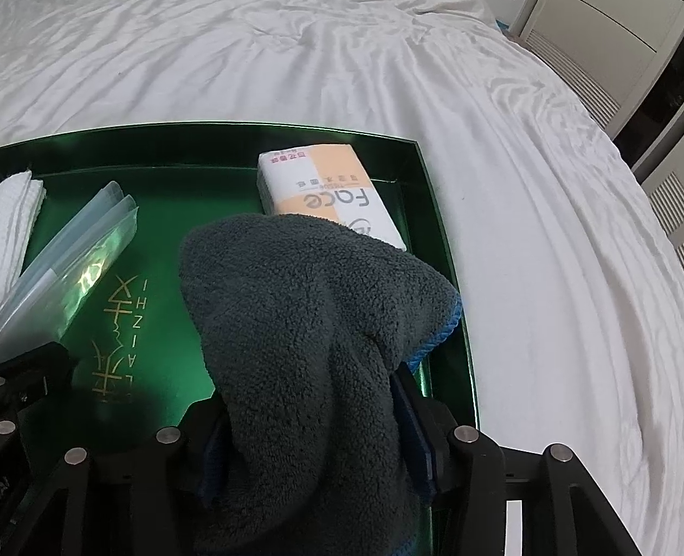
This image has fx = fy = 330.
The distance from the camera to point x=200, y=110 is 0.165 m.
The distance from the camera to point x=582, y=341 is 0.140 m.
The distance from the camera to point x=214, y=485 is 0.062 m.
